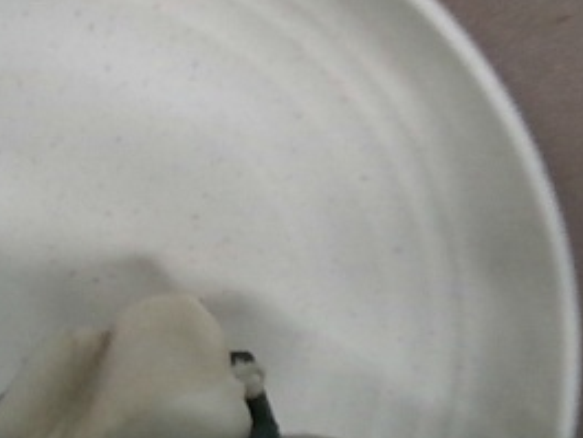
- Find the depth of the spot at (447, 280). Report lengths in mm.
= 178
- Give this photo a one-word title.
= Tableware
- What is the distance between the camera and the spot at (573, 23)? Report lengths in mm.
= 168
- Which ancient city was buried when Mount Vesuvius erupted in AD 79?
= Pompeii, in Italy
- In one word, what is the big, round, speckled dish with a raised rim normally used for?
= Serving
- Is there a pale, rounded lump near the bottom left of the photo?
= Yes, a pale, rounded lump is at the bottom left.
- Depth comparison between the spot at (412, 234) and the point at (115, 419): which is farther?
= spot at (412, 234)
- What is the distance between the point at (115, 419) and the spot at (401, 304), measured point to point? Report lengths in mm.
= 76
